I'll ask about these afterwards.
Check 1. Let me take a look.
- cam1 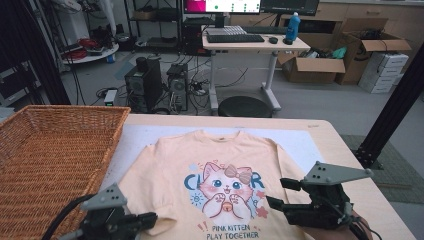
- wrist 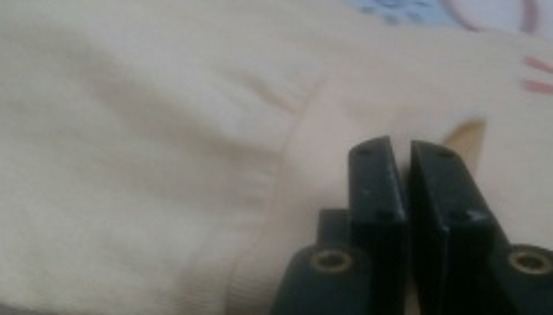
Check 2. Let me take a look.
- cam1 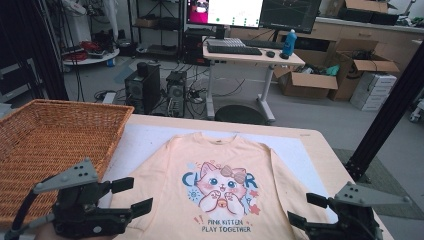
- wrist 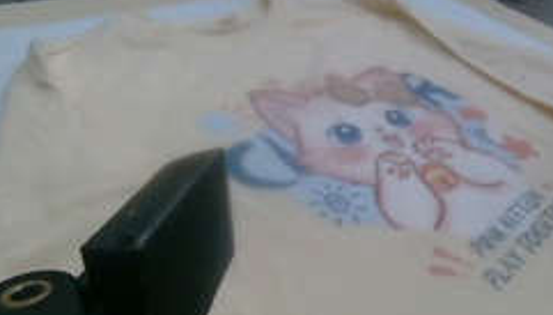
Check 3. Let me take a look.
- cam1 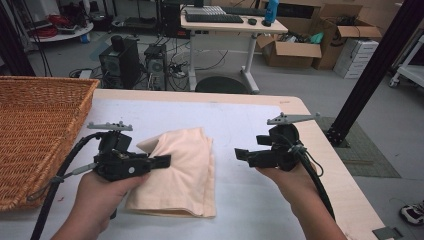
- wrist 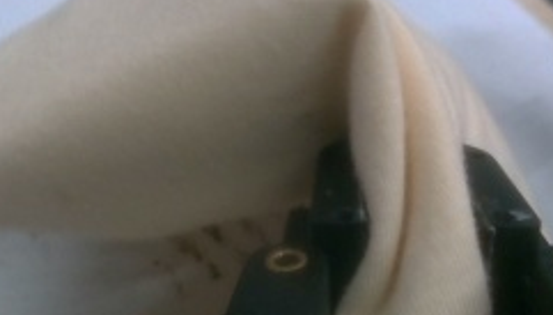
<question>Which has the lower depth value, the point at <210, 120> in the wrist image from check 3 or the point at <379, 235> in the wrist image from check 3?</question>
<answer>the point at <379, 235> in the wrist image from check 3</answer>
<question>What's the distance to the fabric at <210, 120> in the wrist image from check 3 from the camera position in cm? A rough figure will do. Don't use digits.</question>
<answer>eleven centimetres</answer>
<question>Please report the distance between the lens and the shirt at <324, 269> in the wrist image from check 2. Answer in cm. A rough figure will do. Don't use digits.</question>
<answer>twenty-four centimetres</answer>
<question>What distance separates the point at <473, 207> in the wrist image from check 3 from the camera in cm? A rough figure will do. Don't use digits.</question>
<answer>eight centimetres</answer>
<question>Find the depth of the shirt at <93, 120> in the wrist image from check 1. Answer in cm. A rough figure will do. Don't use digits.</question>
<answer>fifteen centimetres</answer>
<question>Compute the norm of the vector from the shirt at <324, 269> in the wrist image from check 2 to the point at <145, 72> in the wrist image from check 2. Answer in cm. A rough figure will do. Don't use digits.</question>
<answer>twenty centimetres</answer>
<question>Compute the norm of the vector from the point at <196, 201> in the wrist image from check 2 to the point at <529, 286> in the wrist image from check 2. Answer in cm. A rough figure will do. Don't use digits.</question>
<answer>twenty-one centimetres</answer>
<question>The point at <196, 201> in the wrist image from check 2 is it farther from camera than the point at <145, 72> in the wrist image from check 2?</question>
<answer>no</answer>
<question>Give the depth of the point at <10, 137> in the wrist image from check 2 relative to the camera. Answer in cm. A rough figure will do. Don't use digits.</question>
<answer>thirty centimetres</answer>
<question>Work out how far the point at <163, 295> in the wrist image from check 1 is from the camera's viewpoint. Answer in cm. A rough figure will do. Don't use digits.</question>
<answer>ten centimetres</answer>
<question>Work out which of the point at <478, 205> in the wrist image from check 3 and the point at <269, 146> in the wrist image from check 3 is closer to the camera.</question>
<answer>the point at <478, 205> in the wrist image from check 3</answer>
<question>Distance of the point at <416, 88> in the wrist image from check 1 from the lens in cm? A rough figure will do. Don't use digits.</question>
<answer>sixteen centimetres</answer>
